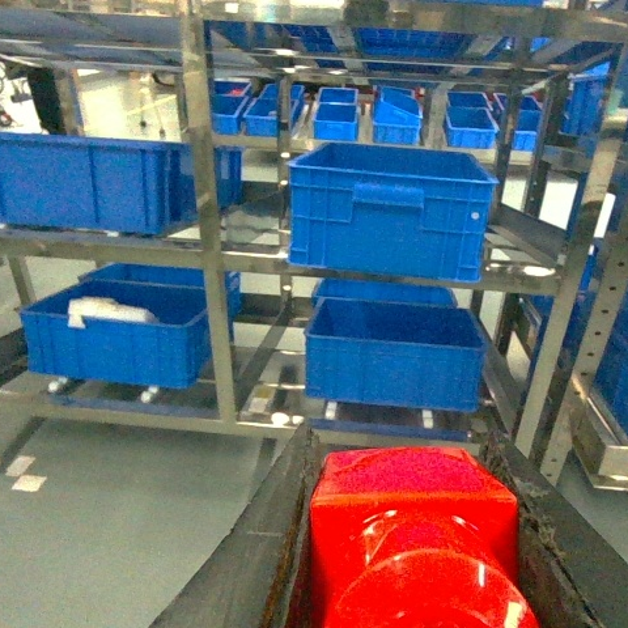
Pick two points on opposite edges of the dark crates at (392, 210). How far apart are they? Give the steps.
Physical size ≈ 30.4 cm
Edge pixels: (290, 201), (486, 220)
Size in pixels = √((486 − 290)² + (220 − 201)²) = 197 px
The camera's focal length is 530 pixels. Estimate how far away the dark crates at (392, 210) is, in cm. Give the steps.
Depth = focal length × physical size ÷ size in pixels = 530 × 30.4 ÷ 197 = 81.8 cm
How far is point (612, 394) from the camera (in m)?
1.145
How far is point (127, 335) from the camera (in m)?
1.224
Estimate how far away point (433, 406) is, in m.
1.244
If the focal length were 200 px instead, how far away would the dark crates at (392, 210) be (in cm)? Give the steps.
Depth = focal length × physical size ÷ size in pixels = 200 × 30.4 ÷ 197 = 30.9 cm
